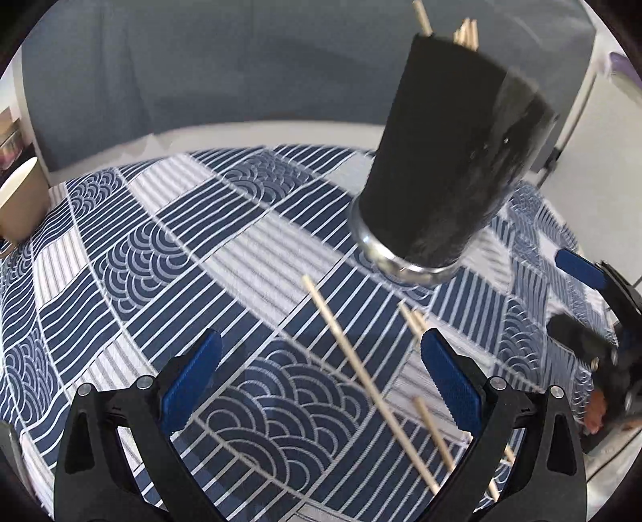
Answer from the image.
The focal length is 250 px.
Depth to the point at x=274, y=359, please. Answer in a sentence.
The distance between the lens and the point at x=274, y=359 is 13.4 cm.

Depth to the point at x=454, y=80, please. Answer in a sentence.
The distance between the lens and the point at x=454, y=80 is 8.6 cm.

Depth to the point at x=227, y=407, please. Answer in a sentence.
The distance between the lens and the point at x=227, y=407 is 11.2 cm.

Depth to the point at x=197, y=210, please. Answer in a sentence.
The distance between the lens and the point at x=197, y=210 is 19.2 cm.

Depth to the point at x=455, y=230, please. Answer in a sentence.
The distance between the lens and the point at x=455, y=230 is 14.8 cm.

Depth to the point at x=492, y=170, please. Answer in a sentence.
The distance between the lens and the point at x=492, y=170 is 10.7 cm.

